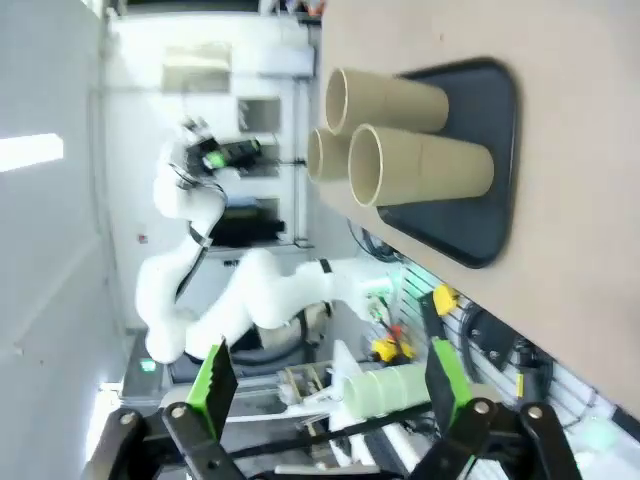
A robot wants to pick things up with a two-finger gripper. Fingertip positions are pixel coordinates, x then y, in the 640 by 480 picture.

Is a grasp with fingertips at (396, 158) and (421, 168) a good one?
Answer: Yes

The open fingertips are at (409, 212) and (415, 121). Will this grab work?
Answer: No

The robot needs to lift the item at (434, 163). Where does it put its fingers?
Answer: [[394, 208], [397, 123]]

